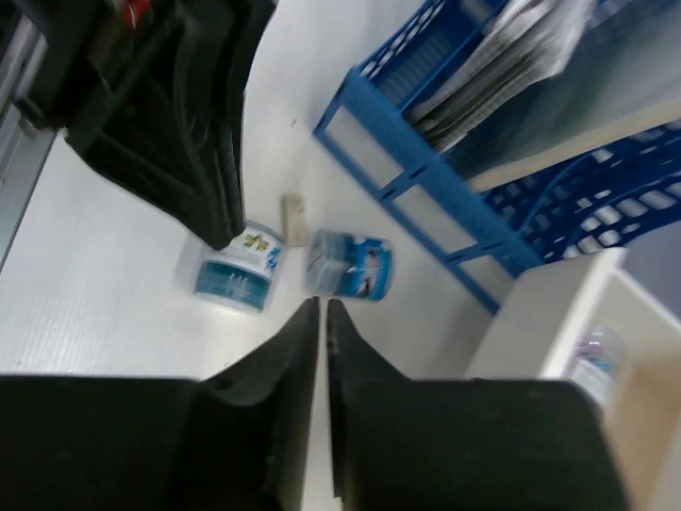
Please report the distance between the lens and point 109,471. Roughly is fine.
Depth: 3 centimeters.
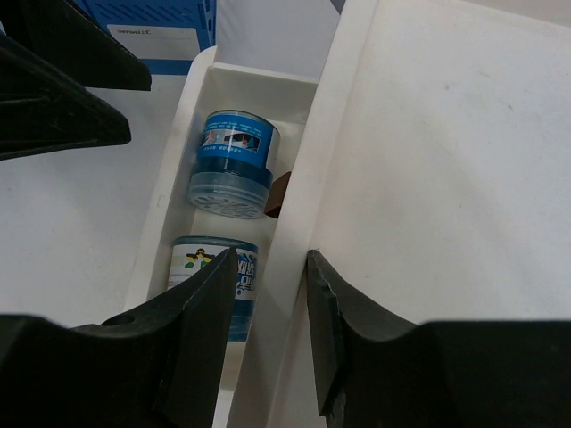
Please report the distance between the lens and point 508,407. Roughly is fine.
Depth: 3 centimeters.
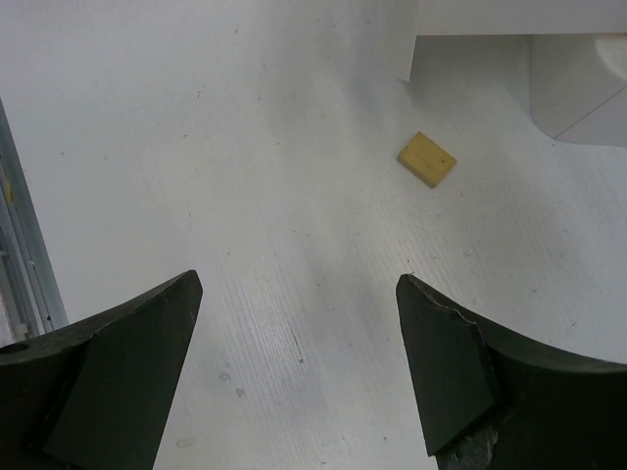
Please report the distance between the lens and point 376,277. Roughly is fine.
Depth: 26 centimeters.
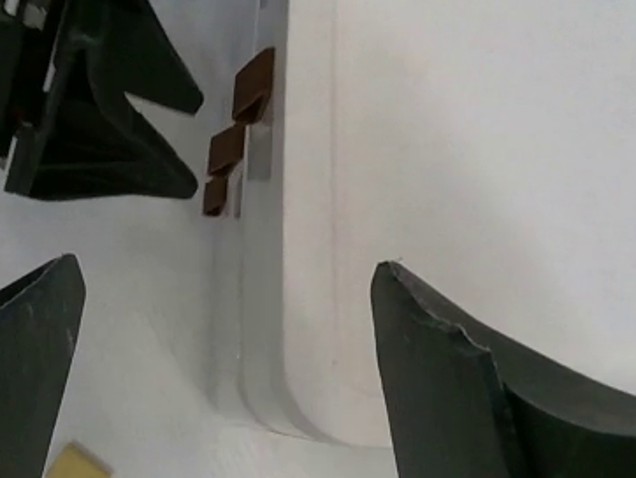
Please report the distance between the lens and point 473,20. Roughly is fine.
Depth: 27 centimeters.
